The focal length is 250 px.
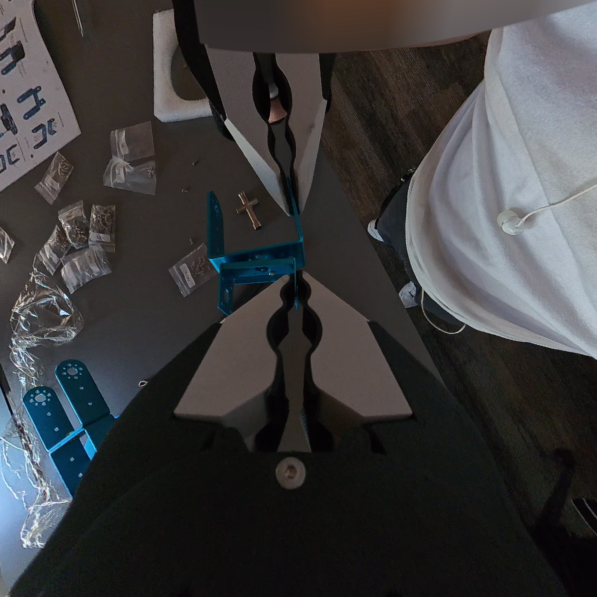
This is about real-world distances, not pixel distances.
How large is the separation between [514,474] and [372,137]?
176.0 cm

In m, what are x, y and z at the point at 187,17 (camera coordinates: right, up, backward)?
(-0.060, 0.153, -0.137)

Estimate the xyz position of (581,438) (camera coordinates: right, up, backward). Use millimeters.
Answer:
(1259, -625, -1115)

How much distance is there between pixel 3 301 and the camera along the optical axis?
1.280ft

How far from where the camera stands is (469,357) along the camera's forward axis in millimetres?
1207

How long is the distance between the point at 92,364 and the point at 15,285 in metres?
0.18

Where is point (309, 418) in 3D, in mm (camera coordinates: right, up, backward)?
(12, -130, -271)

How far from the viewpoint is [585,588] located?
2.153 ft

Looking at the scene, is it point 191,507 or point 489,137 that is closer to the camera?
point 191,507

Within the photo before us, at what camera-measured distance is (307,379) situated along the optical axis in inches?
2.99

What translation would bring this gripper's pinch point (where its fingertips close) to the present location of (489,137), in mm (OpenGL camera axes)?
(145, 107, -36)

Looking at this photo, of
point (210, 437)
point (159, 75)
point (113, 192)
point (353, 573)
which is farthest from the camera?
point (113, 192)

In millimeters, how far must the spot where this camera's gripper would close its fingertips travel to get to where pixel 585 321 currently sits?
203

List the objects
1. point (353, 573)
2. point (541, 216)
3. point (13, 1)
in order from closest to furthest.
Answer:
point (353, 573) < point (541, 216) < point (13, 1)

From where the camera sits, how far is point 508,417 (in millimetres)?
1177

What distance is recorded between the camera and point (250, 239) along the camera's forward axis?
0.947 feet

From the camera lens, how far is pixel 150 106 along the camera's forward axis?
313 millimetres

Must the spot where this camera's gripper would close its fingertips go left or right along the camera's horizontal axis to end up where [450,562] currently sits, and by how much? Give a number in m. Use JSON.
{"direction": "right", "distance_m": 0.024}

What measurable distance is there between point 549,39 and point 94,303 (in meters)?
0.50

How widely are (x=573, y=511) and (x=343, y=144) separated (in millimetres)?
2032

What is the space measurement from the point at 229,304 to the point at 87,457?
256mm

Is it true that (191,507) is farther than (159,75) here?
No

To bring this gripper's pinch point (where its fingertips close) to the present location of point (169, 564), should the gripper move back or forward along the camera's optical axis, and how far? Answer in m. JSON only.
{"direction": "back", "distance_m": 0.113}

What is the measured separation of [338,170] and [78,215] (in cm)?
122.9

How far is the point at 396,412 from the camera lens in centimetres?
6.5

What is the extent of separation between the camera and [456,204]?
235mm

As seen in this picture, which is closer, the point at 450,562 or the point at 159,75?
the point at 450,562
